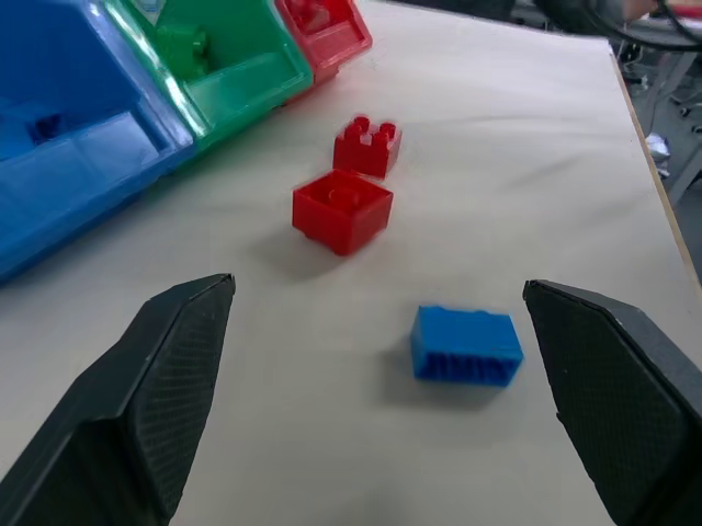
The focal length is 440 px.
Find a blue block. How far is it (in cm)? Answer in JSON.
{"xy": [459, 345], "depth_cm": 13.7}
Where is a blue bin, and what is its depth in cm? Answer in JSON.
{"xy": [91, 132], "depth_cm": 15.8}
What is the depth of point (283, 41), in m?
0.277
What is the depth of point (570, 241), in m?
0.217
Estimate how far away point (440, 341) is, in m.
0.139
